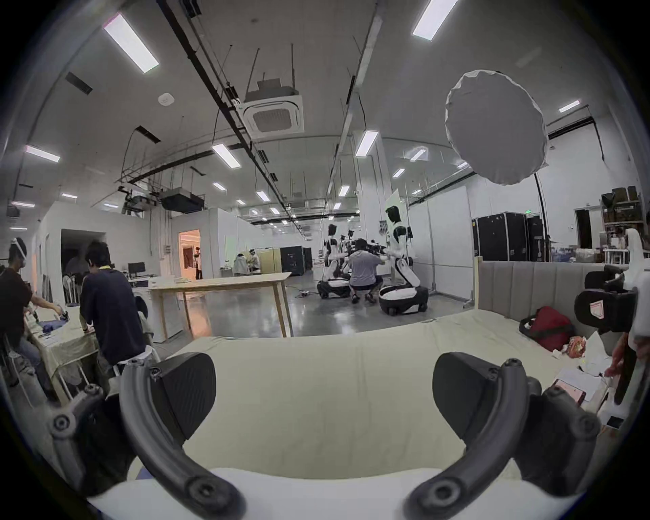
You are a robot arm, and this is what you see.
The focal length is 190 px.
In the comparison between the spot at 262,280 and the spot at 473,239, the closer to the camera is the spot at 262,280.
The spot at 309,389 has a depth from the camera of 2 feet.
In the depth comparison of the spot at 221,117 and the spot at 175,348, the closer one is the spot at 175,348.
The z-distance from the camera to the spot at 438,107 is 13 feet.
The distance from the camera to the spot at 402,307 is 8 feet.
